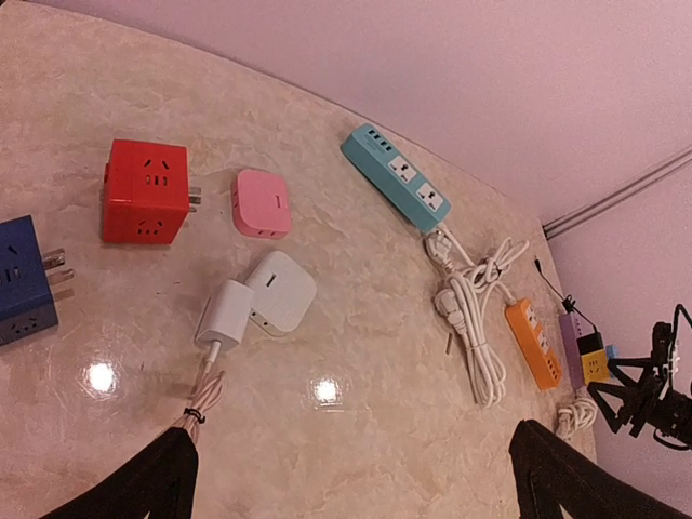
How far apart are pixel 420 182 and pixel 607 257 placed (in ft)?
2.07

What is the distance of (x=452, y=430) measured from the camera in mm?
401

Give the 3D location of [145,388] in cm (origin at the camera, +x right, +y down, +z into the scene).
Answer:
(-14.3, 9.1, 23.5)

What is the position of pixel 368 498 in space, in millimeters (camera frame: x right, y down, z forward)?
(19, 217, 301)

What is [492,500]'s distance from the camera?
1.292ft

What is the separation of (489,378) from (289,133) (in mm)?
381

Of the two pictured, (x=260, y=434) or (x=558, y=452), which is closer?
(x=558, y=452)

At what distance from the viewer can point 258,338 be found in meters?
0.31

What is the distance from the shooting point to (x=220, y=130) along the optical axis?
371 millimetres

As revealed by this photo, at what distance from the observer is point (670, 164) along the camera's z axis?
2.130 ft

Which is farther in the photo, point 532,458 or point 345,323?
point 345,323

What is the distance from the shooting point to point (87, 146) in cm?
27.1

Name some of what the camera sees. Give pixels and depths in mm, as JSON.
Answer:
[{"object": "white socket", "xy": [287, 290], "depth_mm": 326}, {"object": "white plug", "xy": [225, 316], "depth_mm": 256}]

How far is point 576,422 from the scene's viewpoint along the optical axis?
53.2cm

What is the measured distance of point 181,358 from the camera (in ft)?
0.86

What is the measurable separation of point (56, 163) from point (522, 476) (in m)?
0.36

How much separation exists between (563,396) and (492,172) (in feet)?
1.49

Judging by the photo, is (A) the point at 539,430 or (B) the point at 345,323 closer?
(A) the point at 539,430
